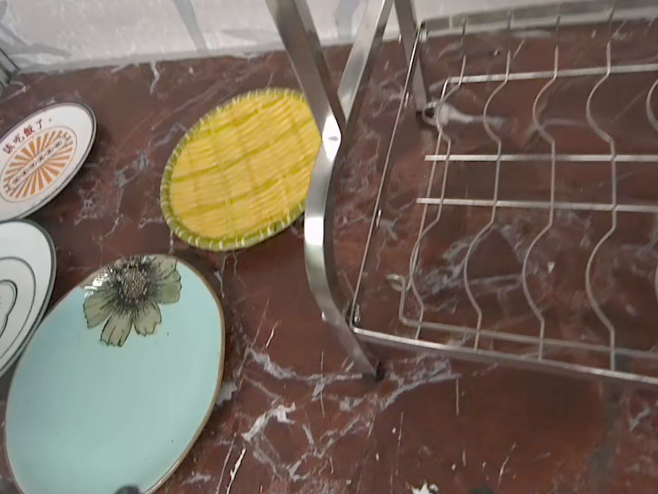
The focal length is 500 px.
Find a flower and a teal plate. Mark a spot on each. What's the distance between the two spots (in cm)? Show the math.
Flower: at (136, 283), depth ≈ 45.0 cm
Teal plate: at (117, 378), depth ≈ 41.1 cm
Gap in the image plane ≈ 6.9 cm
Depth gap = 45.0 - 41.1 = 3.9 cm
Distance = √(gap in the image plane² + depth gap²) = √(6.9² + 3.9²) = 7.9 cm
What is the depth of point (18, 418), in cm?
40.8
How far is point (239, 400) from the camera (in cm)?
37.2
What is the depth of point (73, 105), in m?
0.641
